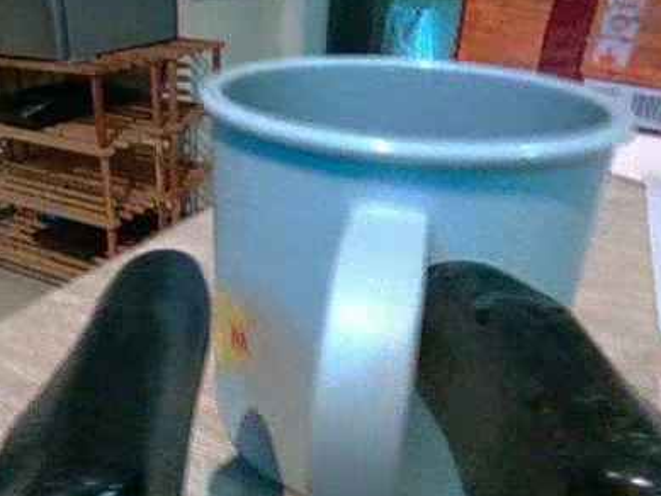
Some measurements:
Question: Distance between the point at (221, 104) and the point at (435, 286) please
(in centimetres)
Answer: 5.2 centimetres

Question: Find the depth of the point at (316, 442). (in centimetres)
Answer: 9.1 centimetres

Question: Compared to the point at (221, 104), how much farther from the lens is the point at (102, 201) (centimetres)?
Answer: 140.5 centimetres

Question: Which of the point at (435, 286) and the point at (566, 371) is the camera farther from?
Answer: The point at (435, 286)

